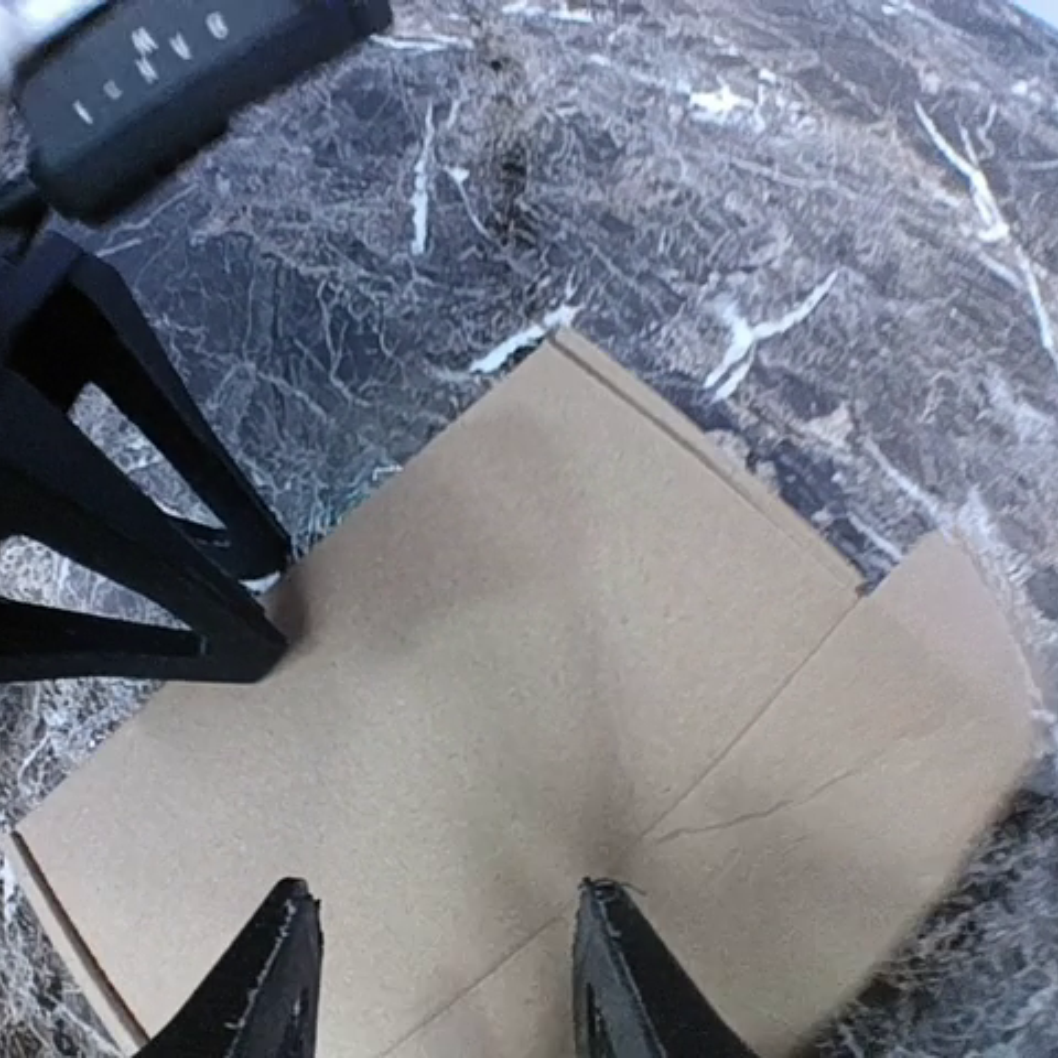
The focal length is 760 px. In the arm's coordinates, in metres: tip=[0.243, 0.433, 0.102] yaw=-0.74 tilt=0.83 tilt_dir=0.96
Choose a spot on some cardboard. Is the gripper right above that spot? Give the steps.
Cardboard: at (583, 655)
Going straight down, the gripper lands at: (483, 883)
Error right in the image: about 0.020 m
Error up in the image: about 0.046 m
Image right, in the arm's axes = (cos(yaw), sin(yaw)) = (cos(-0.74), sin(-0.74)) = (0.738, -0.674)
Image up, in the arm's axes = (-sin(yaw), cos(yaw)) = (0.674, 0.738)
Move = error right * image right + error up * image up = 0.020 * (0.738, -0.674) + 0.046 * (0.674, 0.738) = (0.046, 0.020) m
Target = tip + move = (0.243, 0.433) + (0.046, 0.020) = (0.289, 0.453) m
Length of the move = sqrt(0.046^2 + 0.020^2) = 0.050 m
Lined up (within 0.02 m)? 0.050 >= 0.02, so no
